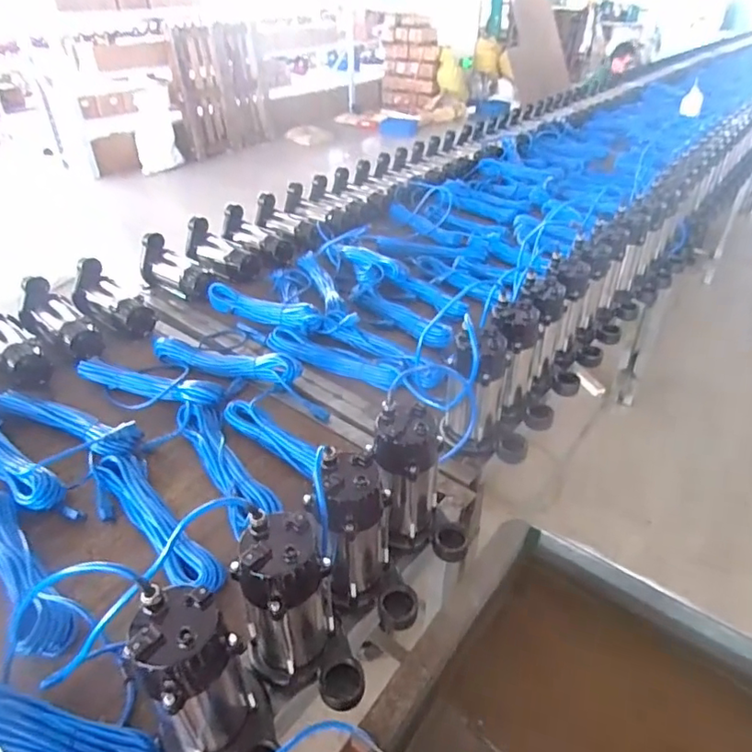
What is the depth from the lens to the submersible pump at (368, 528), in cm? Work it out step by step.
Edge pixels: (330, 447), (388, 632)
Physical size across the view ≈ 26.2 cm
Size in the image = √((388 − 330)² + (632 − 447)²) = 194 px
Focal length ≈ 540 px
Distance from the camera = focal length × physical size / size in the image = 540 × 26.2 / 194 = 72.9 cm
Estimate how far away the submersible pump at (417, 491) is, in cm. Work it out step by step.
Edge pixels: (417, 404), (448, 562)
Physical size across the view ≈ 24.2 cm
Size in the image = √((448 − 417)² + (562 − 404)²) = 161 px
Distance from the camera = focal length × physical size / size in the image = 540 × 24.2 / 161 = 81.2 cm
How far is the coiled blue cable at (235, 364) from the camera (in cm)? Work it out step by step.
Edge pixels: (153, 351), (299, 373)
Physical size across the view ≈ 33.6 cm
Size in the image = √((299 − 153)² + (373 − 351)²) = 148 px
Distance from the camera = focal length × physical size / size in the image = 540 × 33.6 / 148 = 122.6 cm
